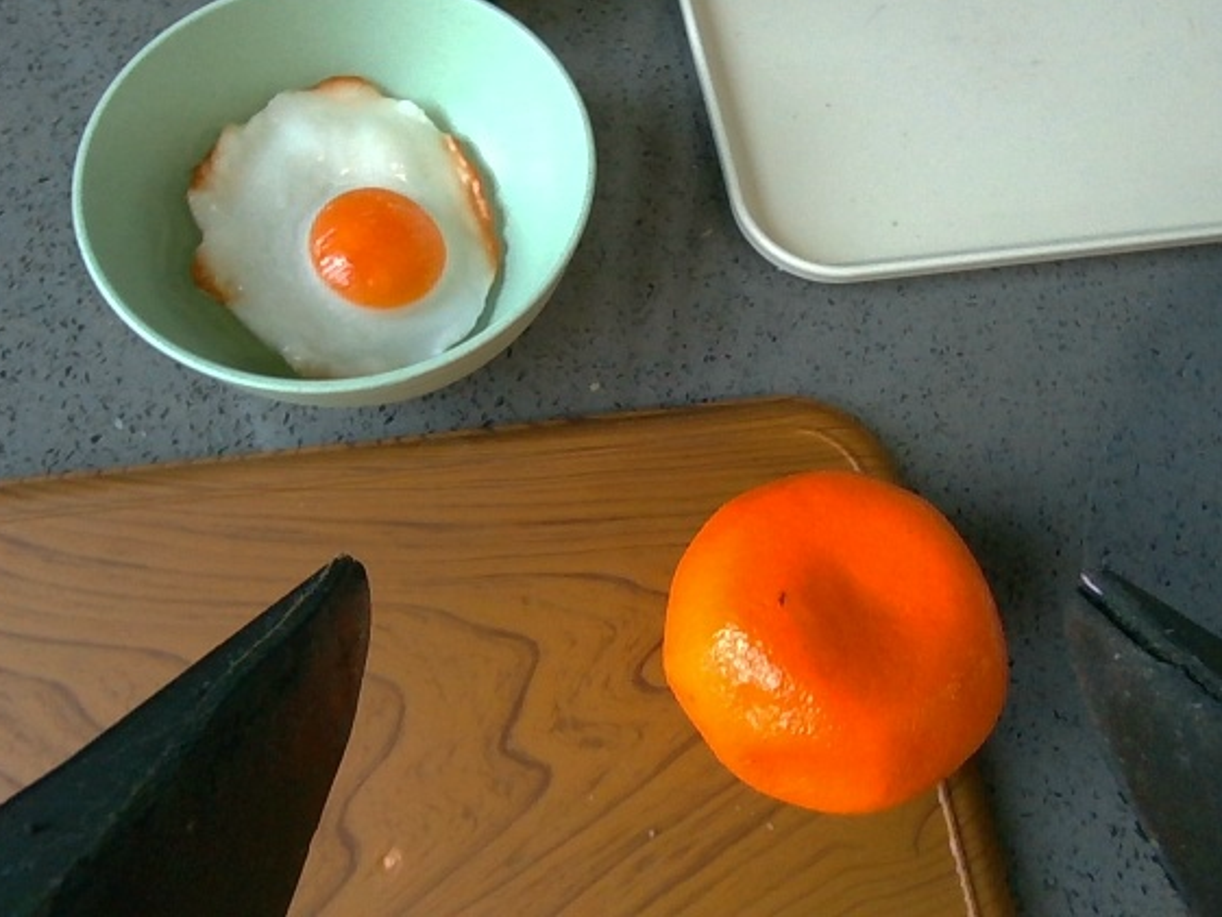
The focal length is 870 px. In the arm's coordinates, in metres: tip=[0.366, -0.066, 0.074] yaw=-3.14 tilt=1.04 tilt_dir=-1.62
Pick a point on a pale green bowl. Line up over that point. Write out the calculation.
Pale green bowl: pixel (523, 112)
Spot straight below the gripper: (600, 751)
Error right in the image: about -0.033 m
Error up in the image: about 0.169 m
Image right, in the arm's axes = (cos(yaw), sin(yaw)) = (cos(-3.14), sin(-3.14)) = (-1.000, -0.002)
Image up, in the arm's axes = (-sin(yaw), cos(yaw)) = (0.002, -1.000)
Move = error right * image right + error up * image up = -0.033 * (-1.000, -0.002) + 0.169 * (0.002, -1.000) = (0.033, -0.169) m
Target = tip + move = (0.366, -0.066) + (0.033, -0.169) = (0.399, -0.235) m
Length of the move = sqrt(0.033^2 + (-0.169)^2) = 0.172 m
Lined up already (within 0.02 m)? 0.172 >= 0.02, so no
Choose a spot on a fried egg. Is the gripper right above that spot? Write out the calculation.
Fried egg: pixel (353, 231)
Spot straight below the gripper: (600, 751)
Error right in the image: about -0.077 m
Error up in the image: about 0.129 m
Image right, in the arm's axes = (cos(yaw), sin(yaw)) = (cos(-3.14), sin(-3.14)) = (-1.000, -0.002)
Image up, in the arm's axes = (-sin(yaw), cos(yaw)) = (0.002, -1.000)
Move = error right * image right + error up * image up = -0.077 * (-1.000, -0.002) + 0.129 * (0.002, -1.000) = (0.077, -0.129) m
Target = tip + move = (0.366, -0.066) + (0.077, -0.129) = (0.443, -0.195) m
Length of the move = sqrt(0.077^2 + (-0.129)^2) = 0.150 m
Lined up (within 0.02 m)? 0.150 >= 0.02, so no
